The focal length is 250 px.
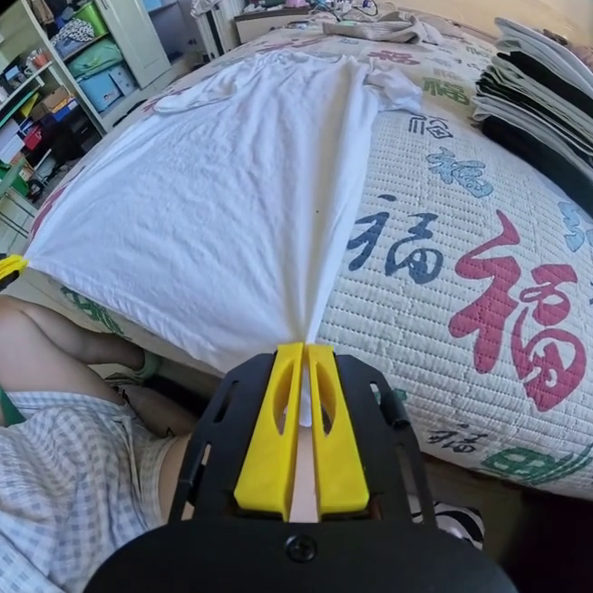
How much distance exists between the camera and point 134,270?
26.4cm

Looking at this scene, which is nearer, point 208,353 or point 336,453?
point 336,453

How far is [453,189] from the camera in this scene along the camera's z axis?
0.780 feet

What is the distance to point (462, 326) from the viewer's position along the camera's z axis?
182 millimetres

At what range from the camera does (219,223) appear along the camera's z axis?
0.829 feet

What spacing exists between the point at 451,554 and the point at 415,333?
6.86 inches

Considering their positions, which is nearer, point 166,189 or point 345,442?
point 345,442

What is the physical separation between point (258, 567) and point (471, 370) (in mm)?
209

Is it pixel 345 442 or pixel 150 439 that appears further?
pixel 150 439

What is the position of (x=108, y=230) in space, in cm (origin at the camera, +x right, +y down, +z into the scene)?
(-24.9, -10.0, 28.9)

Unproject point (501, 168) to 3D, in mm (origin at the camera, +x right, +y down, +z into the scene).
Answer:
(260, -185, 252)

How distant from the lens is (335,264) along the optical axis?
0.702 ft

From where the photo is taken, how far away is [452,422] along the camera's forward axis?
0.594 ft

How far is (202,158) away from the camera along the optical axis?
306 mm

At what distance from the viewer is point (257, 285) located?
0.22 m

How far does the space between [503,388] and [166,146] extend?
0.52 meters

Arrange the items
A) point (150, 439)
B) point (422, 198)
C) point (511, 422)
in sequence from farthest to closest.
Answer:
point (150, 439)
point (422, 198)
point (511, 422)

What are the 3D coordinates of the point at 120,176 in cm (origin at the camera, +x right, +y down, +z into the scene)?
(-27.4, -20.4, 33.4)

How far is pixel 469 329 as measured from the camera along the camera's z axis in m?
0.18

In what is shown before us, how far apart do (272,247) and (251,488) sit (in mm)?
204

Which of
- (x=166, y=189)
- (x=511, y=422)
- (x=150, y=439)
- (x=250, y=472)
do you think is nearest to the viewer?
(x=250, y=472)

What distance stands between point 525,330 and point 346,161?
241 millimetres

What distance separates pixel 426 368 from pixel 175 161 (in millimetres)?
391
